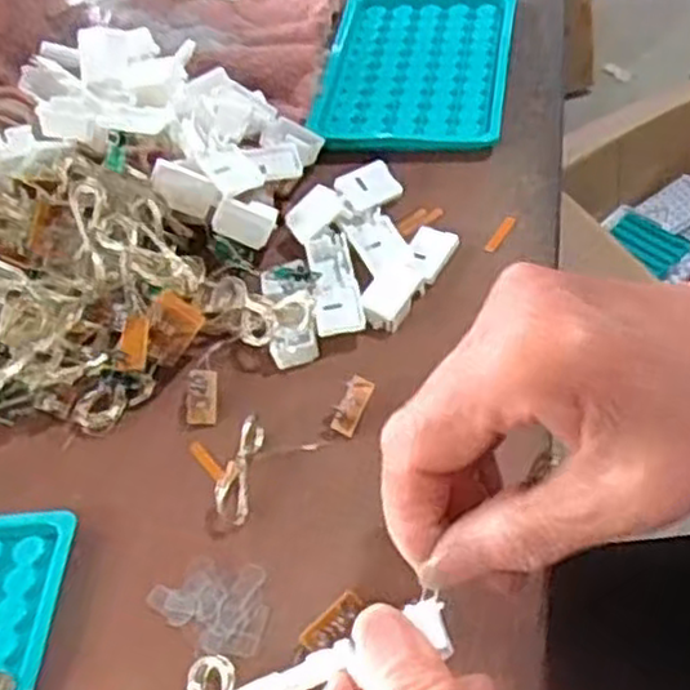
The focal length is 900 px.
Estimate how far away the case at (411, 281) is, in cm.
38.6
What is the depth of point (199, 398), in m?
0.355
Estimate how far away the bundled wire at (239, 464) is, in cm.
33.4
